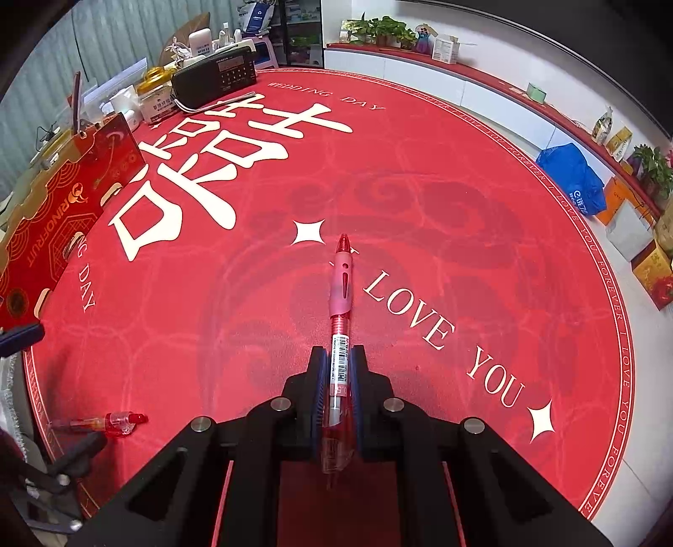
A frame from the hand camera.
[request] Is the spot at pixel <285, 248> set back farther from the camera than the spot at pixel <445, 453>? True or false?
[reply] True
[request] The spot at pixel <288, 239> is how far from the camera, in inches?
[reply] Around 6.6 inches
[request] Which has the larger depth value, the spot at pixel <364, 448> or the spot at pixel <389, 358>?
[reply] The spot at pixel <389, 358>
